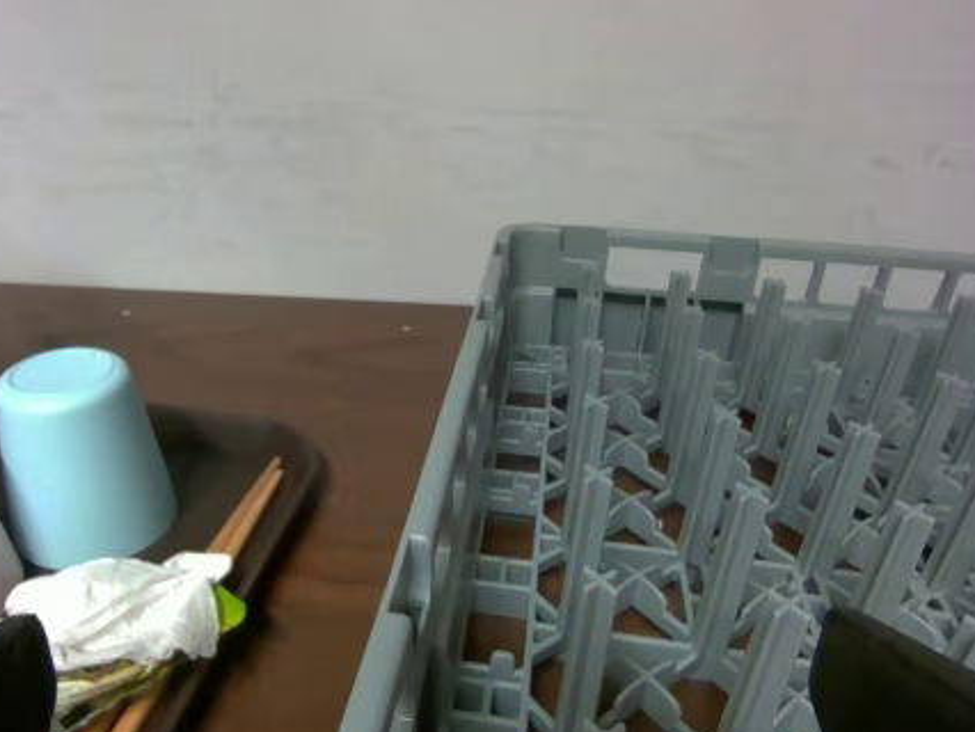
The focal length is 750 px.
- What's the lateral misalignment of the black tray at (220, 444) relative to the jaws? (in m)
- 0.125 m to the left, approximately.
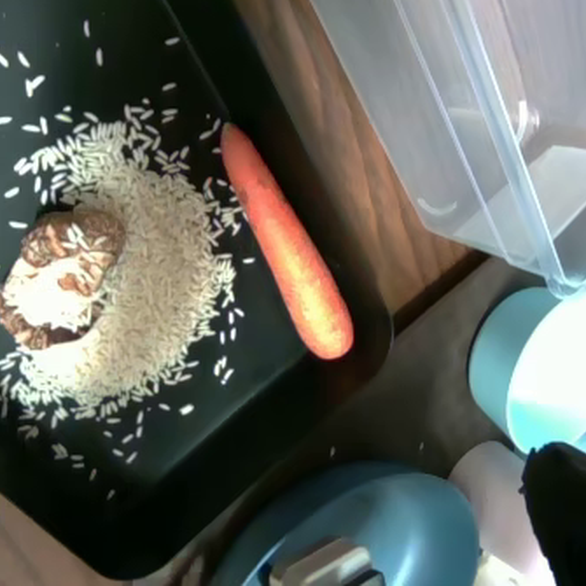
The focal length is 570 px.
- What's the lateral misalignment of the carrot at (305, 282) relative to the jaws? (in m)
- 0.022 m to the right, approximately.
